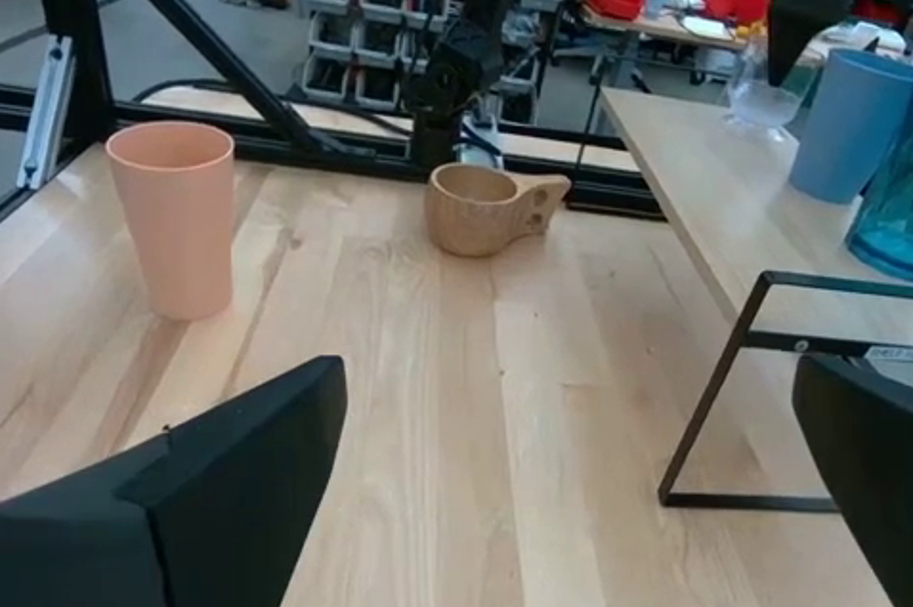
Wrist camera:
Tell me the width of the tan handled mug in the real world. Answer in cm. 8.9 centimeters.
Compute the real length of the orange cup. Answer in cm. 14.4 centimeters.
